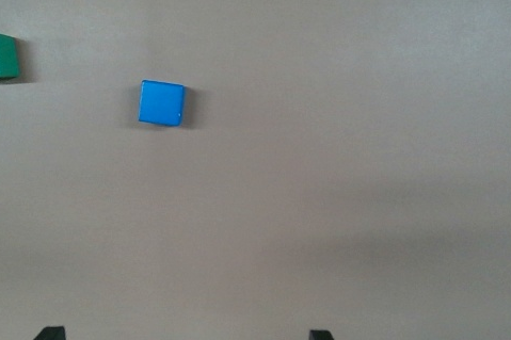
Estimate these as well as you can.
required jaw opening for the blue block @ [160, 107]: 5.2 centimeters
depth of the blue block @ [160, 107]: 50.1 centimeters
